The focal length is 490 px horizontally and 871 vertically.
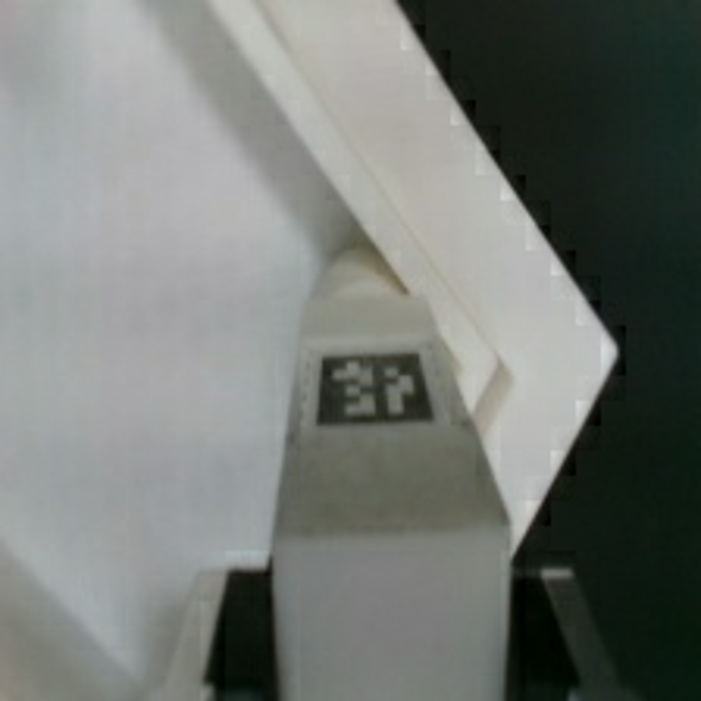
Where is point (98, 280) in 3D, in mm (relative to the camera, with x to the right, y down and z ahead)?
(-78, -11, 150)

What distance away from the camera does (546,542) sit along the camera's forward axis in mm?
171

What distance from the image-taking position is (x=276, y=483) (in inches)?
6.41

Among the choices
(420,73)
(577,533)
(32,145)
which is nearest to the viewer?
(420,73)

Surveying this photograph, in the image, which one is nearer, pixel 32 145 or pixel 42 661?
pixel 32 145

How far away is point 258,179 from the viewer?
14.6 centimetres

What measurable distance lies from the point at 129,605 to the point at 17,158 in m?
0.087

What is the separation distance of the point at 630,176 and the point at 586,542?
0.231ft

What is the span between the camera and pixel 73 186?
0.145m

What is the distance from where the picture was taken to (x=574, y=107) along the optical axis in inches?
5.76

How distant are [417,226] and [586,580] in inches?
4.09

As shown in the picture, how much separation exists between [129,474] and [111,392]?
16mm

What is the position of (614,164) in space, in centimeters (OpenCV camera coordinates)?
(7.8, -3.1, 14.9)

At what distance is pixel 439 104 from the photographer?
0.119m

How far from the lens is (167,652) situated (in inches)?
6.80

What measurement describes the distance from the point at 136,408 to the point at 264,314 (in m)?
0.045

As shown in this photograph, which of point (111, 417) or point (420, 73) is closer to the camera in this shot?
point (420, 73)

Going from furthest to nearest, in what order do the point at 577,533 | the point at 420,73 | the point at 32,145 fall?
the point at 577,533, the point at 32,145, the point at 420,73

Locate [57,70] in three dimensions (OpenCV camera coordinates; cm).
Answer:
(-8.4, -4.3, 13.9)

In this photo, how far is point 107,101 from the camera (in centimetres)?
14.1

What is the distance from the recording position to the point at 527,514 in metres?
0.138

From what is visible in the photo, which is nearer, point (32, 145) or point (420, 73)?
point (420, 73)
